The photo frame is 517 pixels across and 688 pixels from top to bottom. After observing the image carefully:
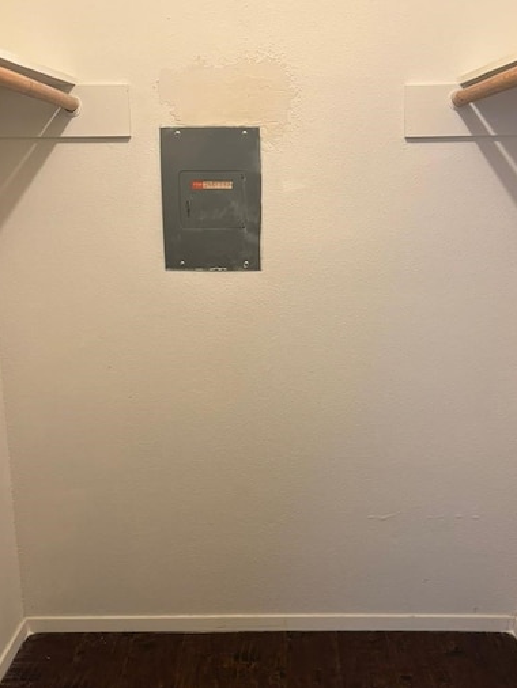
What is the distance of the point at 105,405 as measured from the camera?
103 inches

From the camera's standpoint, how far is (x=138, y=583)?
275 centimetres

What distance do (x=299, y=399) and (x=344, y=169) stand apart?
0.73 m

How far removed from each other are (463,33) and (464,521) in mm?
1524

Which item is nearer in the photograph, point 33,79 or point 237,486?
point 33,79

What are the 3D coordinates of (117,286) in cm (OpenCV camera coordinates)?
(-44, -18, 255)

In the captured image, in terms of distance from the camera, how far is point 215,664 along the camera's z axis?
2.57m

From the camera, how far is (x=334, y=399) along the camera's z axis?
262 centimetres

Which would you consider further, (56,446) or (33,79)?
(56,446)

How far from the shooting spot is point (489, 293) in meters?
2.55

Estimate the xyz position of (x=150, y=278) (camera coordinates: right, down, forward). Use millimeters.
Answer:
(-334, -202, 2549)

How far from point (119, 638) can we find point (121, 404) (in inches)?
32.2

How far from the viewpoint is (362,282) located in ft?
8.35

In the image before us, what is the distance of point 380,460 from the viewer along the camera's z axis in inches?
105

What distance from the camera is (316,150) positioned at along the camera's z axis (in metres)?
2.47

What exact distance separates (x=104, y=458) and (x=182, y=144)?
1026 millimetres

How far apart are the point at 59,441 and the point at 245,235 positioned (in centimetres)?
90

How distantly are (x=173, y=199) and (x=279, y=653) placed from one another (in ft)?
4.92

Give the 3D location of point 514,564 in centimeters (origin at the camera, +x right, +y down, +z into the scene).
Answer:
(87, 75, 270)

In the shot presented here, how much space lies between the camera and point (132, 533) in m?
2.71
